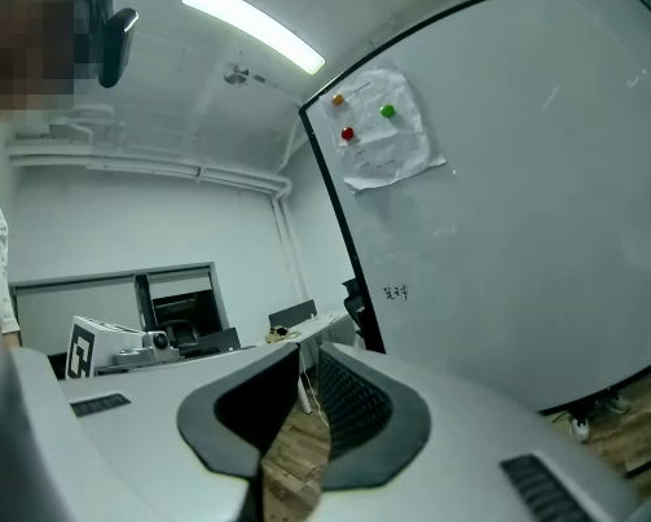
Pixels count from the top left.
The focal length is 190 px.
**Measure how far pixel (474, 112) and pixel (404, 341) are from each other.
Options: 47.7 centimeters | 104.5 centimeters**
47.7 centimeters

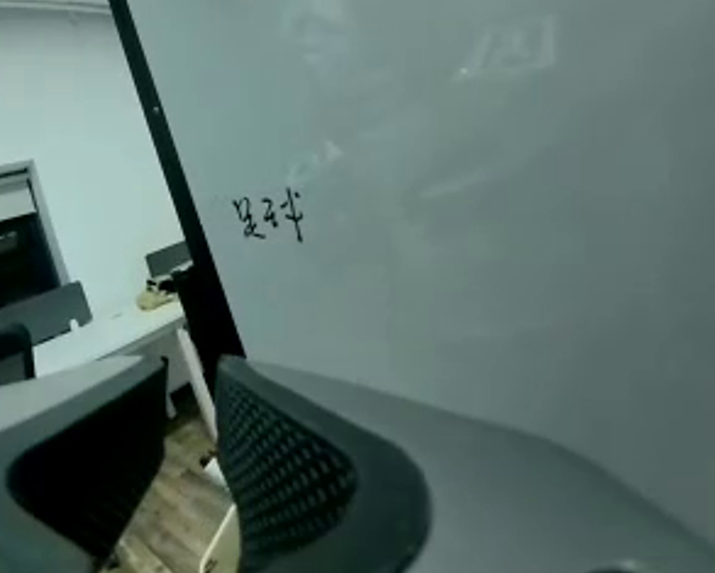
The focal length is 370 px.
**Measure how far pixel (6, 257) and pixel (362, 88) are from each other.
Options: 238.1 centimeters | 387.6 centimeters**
238.1 centimeters

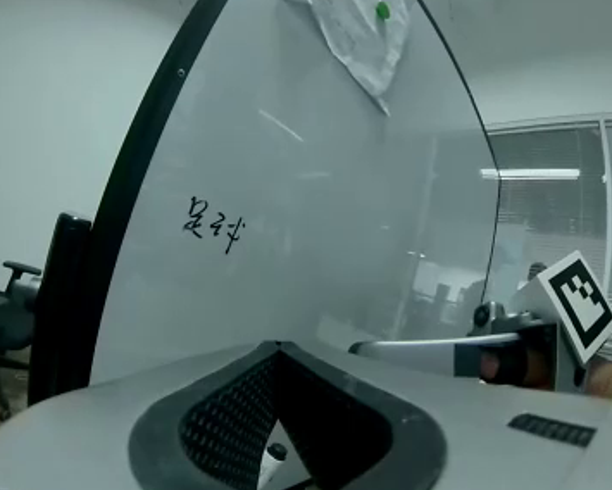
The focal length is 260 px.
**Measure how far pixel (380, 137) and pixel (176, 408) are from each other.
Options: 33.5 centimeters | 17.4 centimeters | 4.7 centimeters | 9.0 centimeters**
33.5 centimeters

